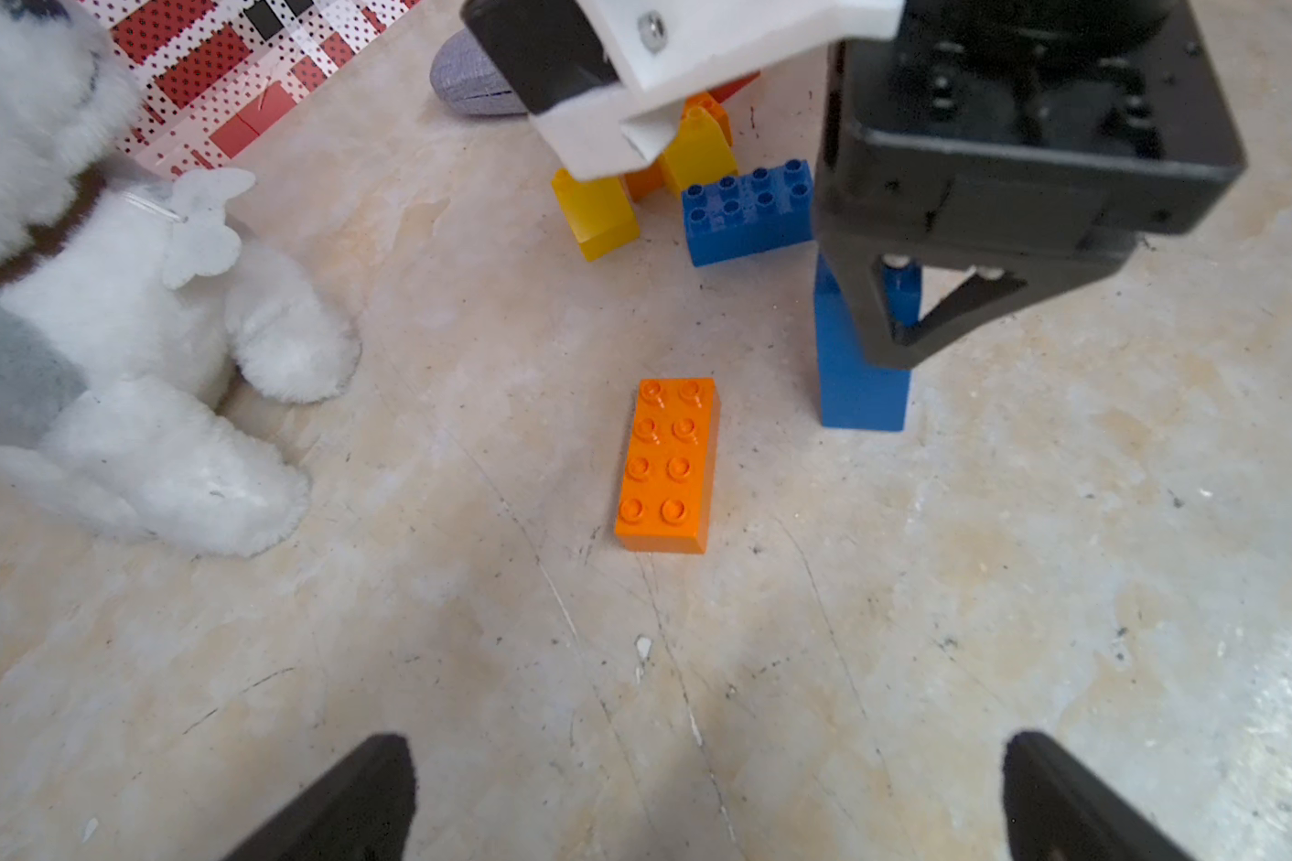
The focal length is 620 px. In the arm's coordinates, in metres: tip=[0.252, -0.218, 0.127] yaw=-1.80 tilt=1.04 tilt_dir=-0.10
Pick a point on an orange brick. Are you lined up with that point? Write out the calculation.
Orange brick: at (669, 466)
Going straight down, the gripper lands at: (779, 794)
Gap right in the image ≈ -0.032 m
Gap up in the image ≈ 0.100 m
Image right, in the arm's axes = (cos(yaw), sin(yaw)) = (cos(-1.80), sin(-1.80)) = (-0.227, -0.974)
Image up, in the arm's axes = (-sin(yaw), cos(yaw)) = (0.974, -0.227)
Move = gap right × image right + gap up × image up = -0.032 × (-0.227, -0.974) + 0.100 × (0.974, -0.227) = (0.105, 0.008) m
Goal = tip + move = (0.252, -0.218) + (0.105, 0.008) = (0.357, -0.210) m
Distance to move = √(0.105² + 0.008²) = 0.105 m
Lined up (within 0.02 m)? 0.105 ≥ 0.02, so no
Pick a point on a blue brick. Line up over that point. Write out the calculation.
Blue brick: at (742, 214)
Going straight down, the gripper lands at: (779, 794)
Gap right in the image ≈ 0.001 m
Gap up in the image ≈ 0.220 m
Image right, in the arm's axes = (cos(yaw), sin(yaw)) = (cos(-1.80), sin(-1.80)) = (-0.227, -0.974)
Image up, in the arm's axes = (-sin(yaw), cos(yaw)) = (0.974, -0.227)
Move = gap right × image right + gap up × image up = 0.001 × (-0.227, -0.974) + 0.220 × (0.974, -0.227) = (0.214, -0.051) m
Goal = tip + move = (0.252, -0.218) + (0.214, -0.051) = (0.466, -0.269) m
Distance to move = √(0.214² + (-0.051)²) = 0.220 m
Lined up already (within 0.02 m)? 0.220 ≥ 0.02, so no
